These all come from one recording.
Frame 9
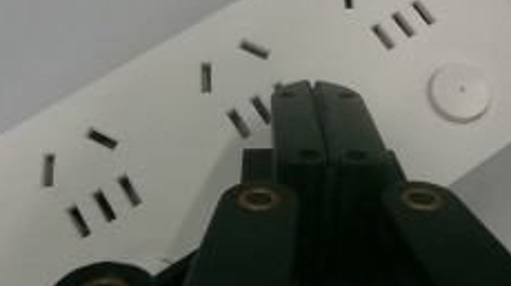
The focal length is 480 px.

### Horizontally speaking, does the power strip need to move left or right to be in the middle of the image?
right

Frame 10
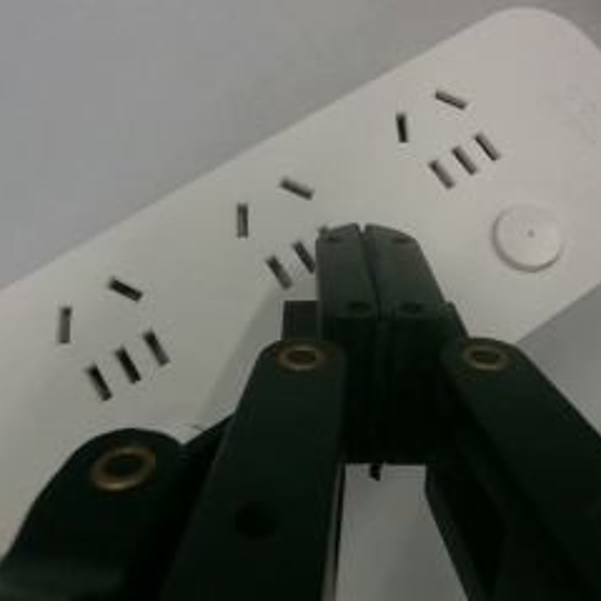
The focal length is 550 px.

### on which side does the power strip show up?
left

